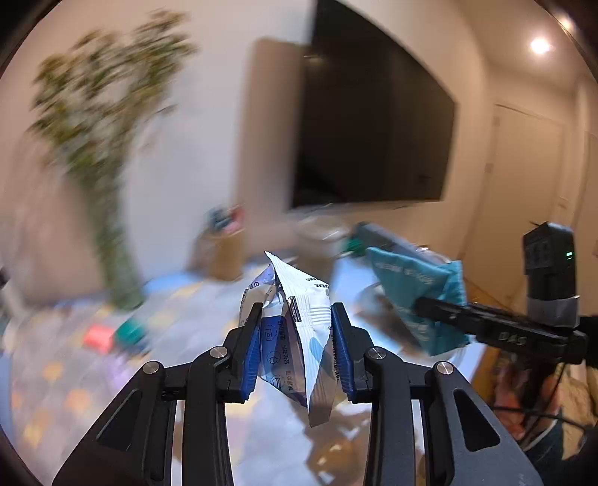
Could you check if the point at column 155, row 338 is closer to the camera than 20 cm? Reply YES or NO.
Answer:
NO
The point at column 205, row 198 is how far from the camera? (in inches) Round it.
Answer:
19 in
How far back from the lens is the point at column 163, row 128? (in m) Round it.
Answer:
0.34 m
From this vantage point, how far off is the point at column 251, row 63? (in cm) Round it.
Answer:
37 cm
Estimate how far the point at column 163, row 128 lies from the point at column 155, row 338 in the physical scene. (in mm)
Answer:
390 mm
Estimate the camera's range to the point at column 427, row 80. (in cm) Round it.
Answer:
58 cm
